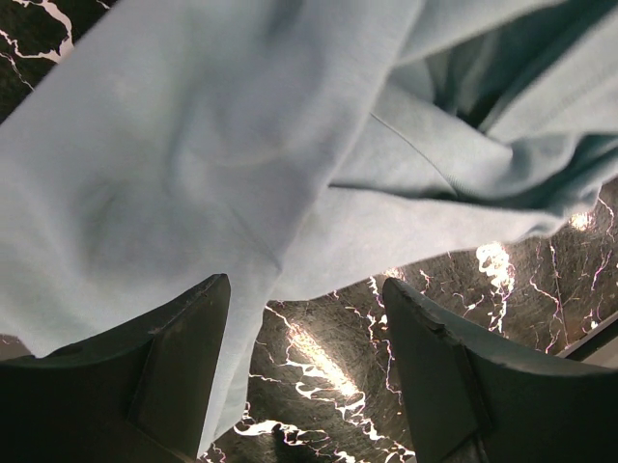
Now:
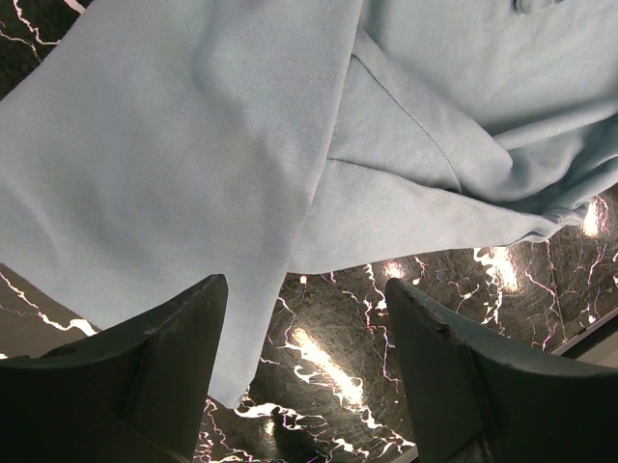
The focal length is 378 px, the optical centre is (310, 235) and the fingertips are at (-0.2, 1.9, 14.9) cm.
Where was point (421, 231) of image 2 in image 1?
[416, 239]
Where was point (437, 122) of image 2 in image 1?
[421, 130]
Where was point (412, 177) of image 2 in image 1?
[398, 191]
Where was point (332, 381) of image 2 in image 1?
[334, 396]
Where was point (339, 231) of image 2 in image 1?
[327, 253]
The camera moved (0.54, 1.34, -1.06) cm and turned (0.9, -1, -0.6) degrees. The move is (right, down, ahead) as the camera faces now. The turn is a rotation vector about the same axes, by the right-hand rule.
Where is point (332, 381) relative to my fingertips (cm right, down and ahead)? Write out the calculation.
Same point in image 1: (334, 396)
Lens distortion: small
Corrected for the turn = (334, 396) rotated by (-0.9, 1, 0.6) degrees = (339, 404)
Shift in y = 404 − 381 = 23 px
Pixels from centre = 404 − 235 = 169 px
Depth = (focal length × move down − pixels from centre × move ahead) ÷ shift = (378 × 1.34 − 169 × (-1.06)) ÷ 23 = (506.52 − (-179.14)) ÷ 23 = 685.66 ÷ 23 = 29.8 cm
Right of the camera = (x − centre x) × depth ÷ focal length = (332 − 310) × 29.8 ÷ 378 = 1.7 cm
Down from the camera = (y − centre y) × depth ÷ focal length = (381 − 235) × 29.8 ÷ 378 = 11.5 cm
From the fingertips = (right, down, depth) − fingertips = (1.7, 11.5, 29.8) − (-0.2, 1.9, 14.9) = (1.9, 9.6, 14.9) cm
Is that point where the fingertips would close? no
